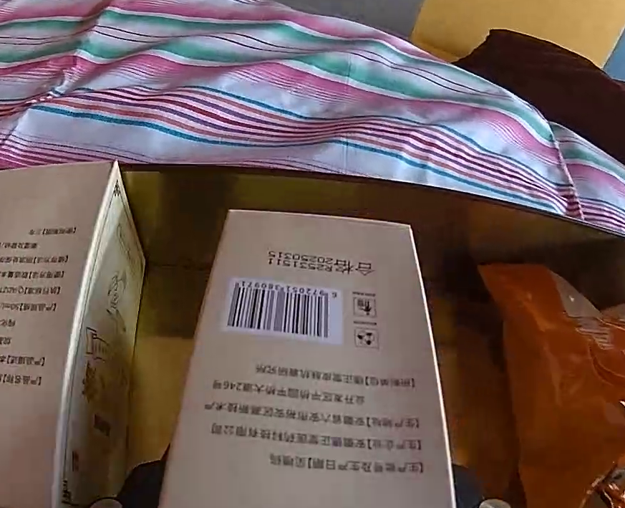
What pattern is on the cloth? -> The cloth has colorful stripes on a white background.
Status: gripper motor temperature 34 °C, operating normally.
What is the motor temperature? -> 34 °C
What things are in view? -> Two printed boxes, an orange packet, a gold container, striped fabric and dark fabric.
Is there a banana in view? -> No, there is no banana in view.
What's the camera depth reading for the shiny gold tray at (380, 187)? Give it in meters. -> 0.136
